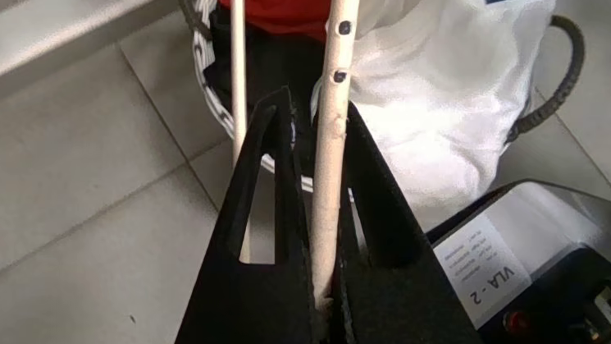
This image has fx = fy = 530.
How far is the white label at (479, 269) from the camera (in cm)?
60.7
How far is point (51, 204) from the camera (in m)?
0.845
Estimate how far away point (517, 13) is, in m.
0.545
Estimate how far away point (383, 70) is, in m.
0.511
